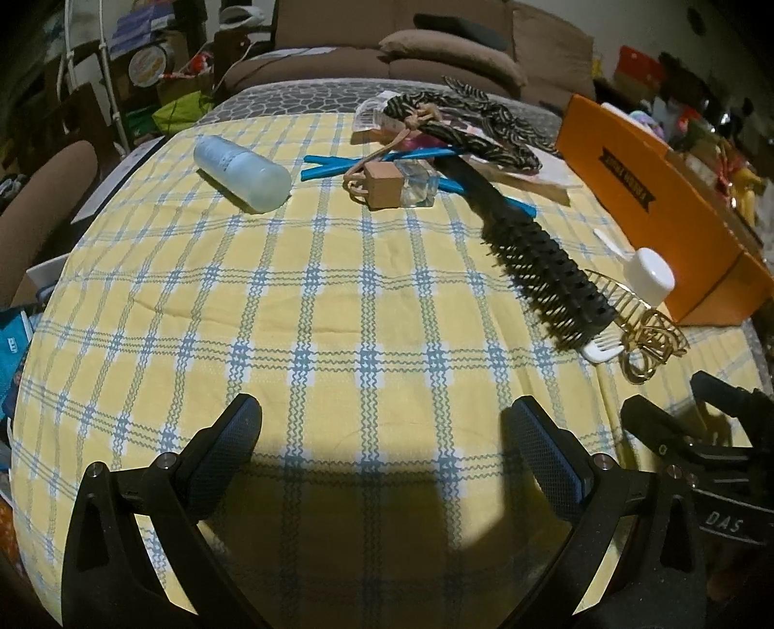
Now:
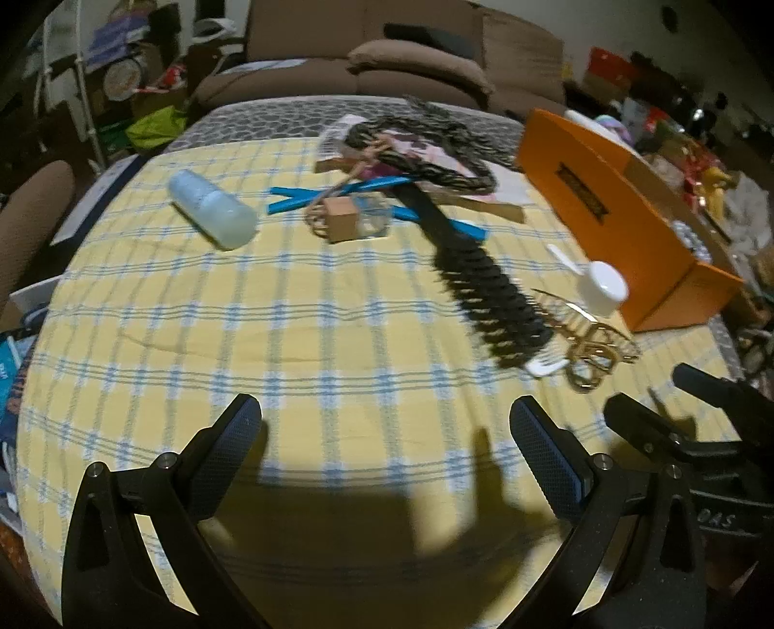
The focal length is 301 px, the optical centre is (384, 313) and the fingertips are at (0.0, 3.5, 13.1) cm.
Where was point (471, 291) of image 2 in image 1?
[524, 267]
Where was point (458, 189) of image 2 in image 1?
[503, 166]
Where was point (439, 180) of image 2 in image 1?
[485, 154]
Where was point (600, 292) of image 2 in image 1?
[650, 279]
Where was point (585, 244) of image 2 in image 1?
[629, 232]
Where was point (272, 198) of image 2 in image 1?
[306, 165]
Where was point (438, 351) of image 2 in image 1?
[493, 327]
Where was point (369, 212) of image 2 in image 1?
[414, 179]
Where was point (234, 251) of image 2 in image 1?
[264, 215]
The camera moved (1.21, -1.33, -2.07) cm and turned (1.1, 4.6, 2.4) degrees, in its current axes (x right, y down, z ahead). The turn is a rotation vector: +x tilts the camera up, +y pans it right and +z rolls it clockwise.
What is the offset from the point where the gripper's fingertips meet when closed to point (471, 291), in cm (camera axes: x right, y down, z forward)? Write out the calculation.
In image 1: (524, 267)
Lens distortion: too large to triangulate
Estimated depth: about 19.8 cm
Right of the camera: about 5.9 cm
Down from the camera: about -1.5 cm
Offset = (right, down, depth) - fingertips = (5.9, -1.5, 19.8) - (0.0, 3.5, 13.1) = (5.9, -5.0, 6.7) cm
Would closing now pinch that exact spot? no
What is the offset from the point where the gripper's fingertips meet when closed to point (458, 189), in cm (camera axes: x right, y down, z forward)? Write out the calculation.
In image 1: (503, 166)
Lens distortion: too large to triangulate
Estimated depth: about 25.1 cm
Right of the camera: about 6.7 cm
Down from the camera: about -11.2 cm
Offset = (right, down, depth) - fingertips = (6.7, -11.2, 25.1) - (0.0, 3.5, 13.1) = (6.7, -14.7, 12.0) cm
Would closing now pinch that exact spot? no
